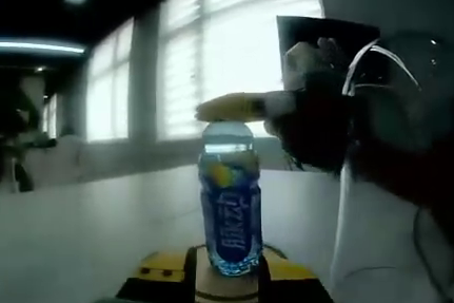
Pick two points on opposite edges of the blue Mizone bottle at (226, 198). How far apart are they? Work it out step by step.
Real span: about 6.6 cm
Edge pixels: (201, 200), (260, 197)
Span in the image = sqrt((260 - 201)^2 + (200 - 197)^2) = 59 px
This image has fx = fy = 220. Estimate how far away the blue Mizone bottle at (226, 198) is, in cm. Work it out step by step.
Distance = focal length * real span / span in the image = 220 * 6.6 / 59 = 24.6 cm
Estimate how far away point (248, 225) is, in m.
0.239
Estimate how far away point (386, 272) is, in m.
0.217
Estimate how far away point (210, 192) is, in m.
0.240
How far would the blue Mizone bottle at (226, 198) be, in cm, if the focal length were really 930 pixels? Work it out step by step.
Distance = focal length * real span / span in the image = 930 * 6.6 / 59 = 104.0 cm
